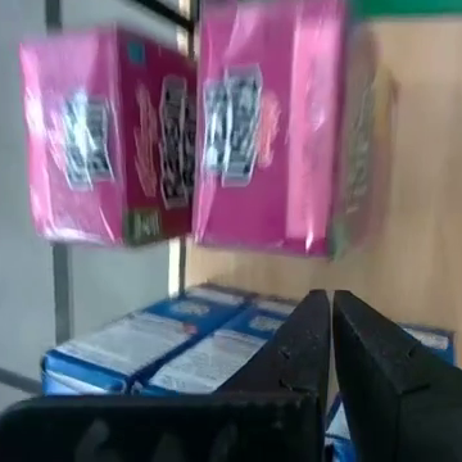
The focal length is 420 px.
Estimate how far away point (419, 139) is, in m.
0.212
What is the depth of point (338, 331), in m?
0.087
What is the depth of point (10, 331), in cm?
165.6
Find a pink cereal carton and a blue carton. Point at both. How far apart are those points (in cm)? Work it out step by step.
Pink cereal carton: at (111, 87), depth: about 12.9 cm
Blue carton: at (104, 359), depth: about 15.7 cm
Gap across the image: about 9.5 cm
Depth gap = 15.7 - 12.9 = 2.8 cm
Straight-line distance = sqrt(gap across the image^2 + depth gap^2) = sqrt(9.5^2 + 2.8^2) = 9.9 cm
